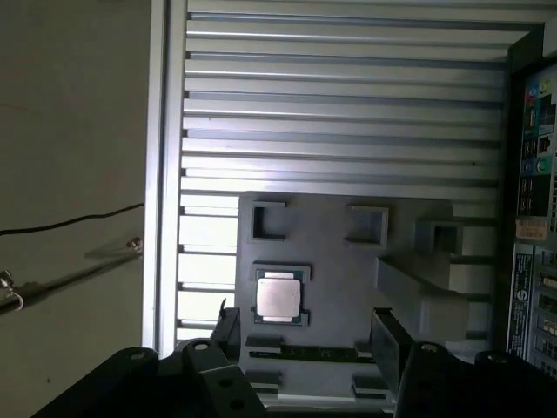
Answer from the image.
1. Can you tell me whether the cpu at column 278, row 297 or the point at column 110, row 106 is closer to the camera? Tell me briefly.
The cpu at column 278, row 297, it seems.
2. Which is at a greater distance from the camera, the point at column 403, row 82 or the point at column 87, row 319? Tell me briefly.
I'd go with the point at column 87, row 319.
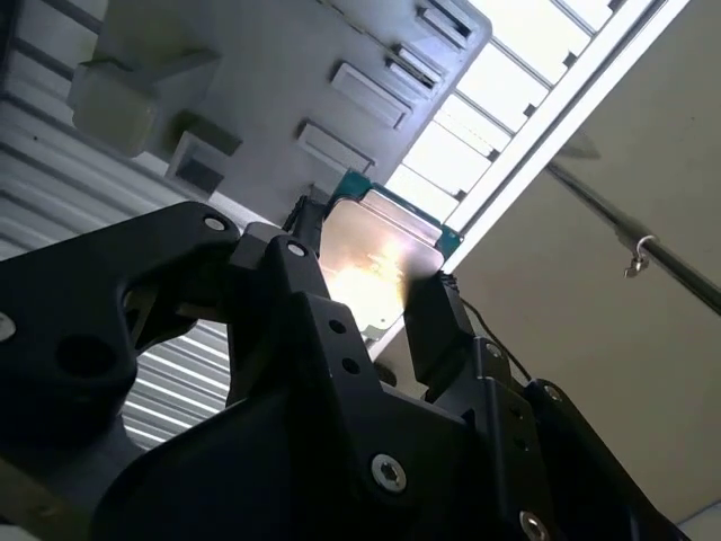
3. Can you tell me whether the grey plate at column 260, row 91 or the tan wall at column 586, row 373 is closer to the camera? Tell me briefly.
The grey plate, it seems.
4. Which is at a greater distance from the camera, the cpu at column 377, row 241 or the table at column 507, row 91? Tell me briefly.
I'd go with the table.
